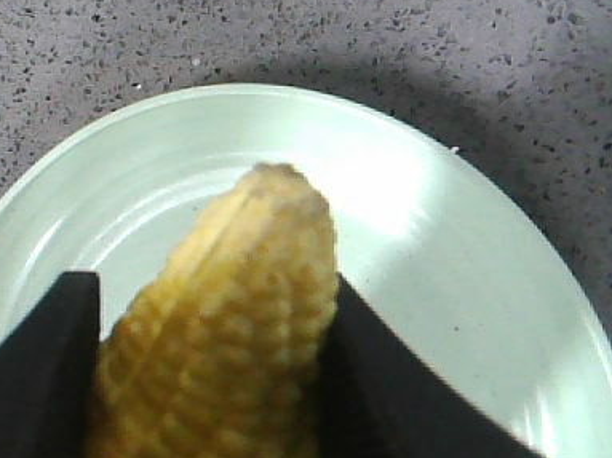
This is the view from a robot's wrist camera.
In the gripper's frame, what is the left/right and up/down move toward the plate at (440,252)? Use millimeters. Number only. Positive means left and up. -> -61, -31
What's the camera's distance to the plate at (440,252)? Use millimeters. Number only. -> 203
